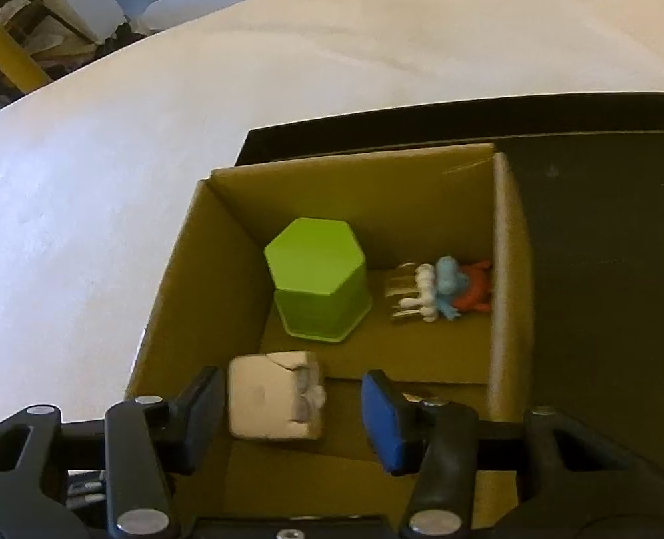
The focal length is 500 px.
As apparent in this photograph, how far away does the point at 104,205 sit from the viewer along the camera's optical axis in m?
0.458

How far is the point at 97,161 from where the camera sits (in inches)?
19.76

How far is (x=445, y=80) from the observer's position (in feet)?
1.231

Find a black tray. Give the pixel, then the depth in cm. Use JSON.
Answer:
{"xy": [644, 220], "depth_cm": 26.4}

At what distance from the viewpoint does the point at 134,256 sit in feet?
1.323

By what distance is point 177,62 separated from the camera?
0.540m

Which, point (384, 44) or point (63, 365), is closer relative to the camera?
point (63, 365)

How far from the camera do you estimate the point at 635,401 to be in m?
0.222

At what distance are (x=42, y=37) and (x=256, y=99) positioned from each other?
5.019 feet

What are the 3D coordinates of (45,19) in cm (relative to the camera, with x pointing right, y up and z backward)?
(-101.8, 90.6, -141.4)

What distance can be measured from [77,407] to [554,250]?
14.08 inches

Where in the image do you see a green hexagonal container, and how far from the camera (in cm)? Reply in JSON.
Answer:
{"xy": [321, 280], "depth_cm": 24.9}

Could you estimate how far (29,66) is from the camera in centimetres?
96.9

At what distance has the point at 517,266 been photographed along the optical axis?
20.2 cm

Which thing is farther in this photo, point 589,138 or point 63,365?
point 63,365

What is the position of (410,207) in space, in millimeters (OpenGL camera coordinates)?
(39, 31, -246)

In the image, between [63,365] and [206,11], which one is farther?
[206,11]

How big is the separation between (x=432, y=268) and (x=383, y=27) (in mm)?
284

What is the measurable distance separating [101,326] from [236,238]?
17.7 cm
